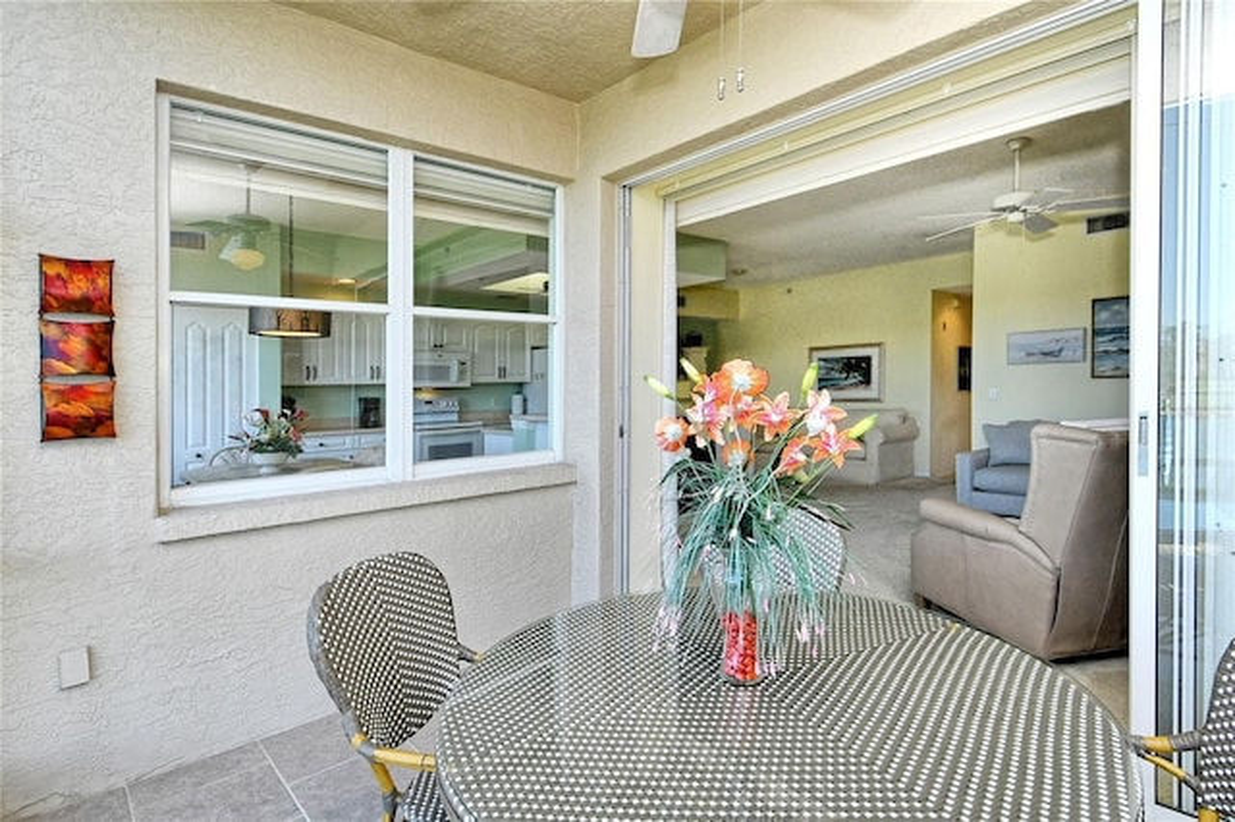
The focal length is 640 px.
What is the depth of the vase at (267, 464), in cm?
266.3
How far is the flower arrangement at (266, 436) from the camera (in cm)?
266.8
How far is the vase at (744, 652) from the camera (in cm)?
125.2
